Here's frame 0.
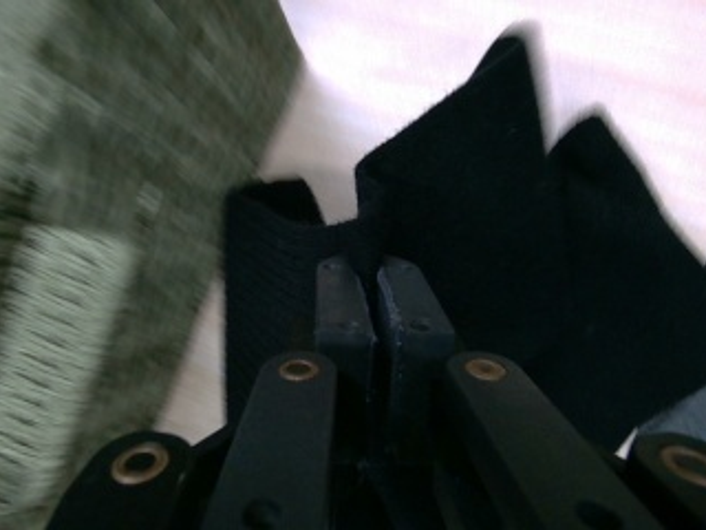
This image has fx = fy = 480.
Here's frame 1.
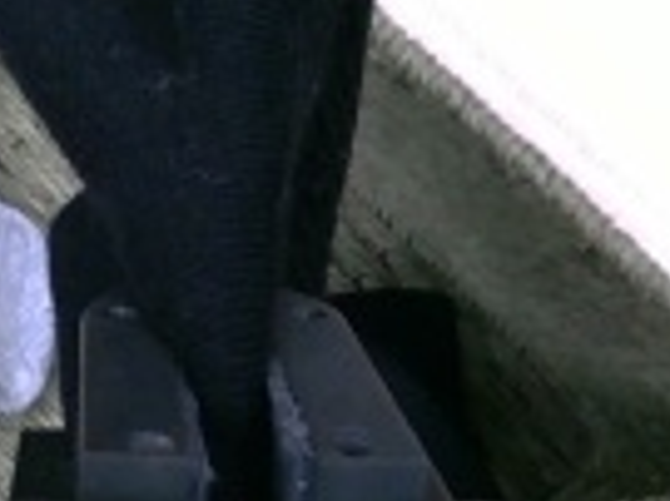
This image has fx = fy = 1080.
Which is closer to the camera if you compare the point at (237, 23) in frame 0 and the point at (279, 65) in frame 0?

the point at (237, 23) in frame 0

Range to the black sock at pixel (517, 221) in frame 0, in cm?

16.7 centimeters

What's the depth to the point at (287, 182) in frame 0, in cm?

19.2 centimeters

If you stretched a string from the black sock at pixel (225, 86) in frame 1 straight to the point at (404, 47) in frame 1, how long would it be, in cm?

13.2 centimeters

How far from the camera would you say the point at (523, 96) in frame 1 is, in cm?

34.5 centimeters

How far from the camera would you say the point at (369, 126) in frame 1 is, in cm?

27.2 centimeters

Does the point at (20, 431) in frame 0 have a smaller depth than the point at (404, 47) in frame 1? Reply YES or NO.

YES

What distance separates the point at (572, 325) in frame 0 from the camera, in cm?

17.6 centimeters

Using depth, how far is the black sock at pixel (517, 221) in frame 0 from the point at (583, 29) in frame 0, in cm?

7.8 centimeters

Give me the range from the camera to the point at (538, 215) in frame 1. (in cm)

23.0 centimeters

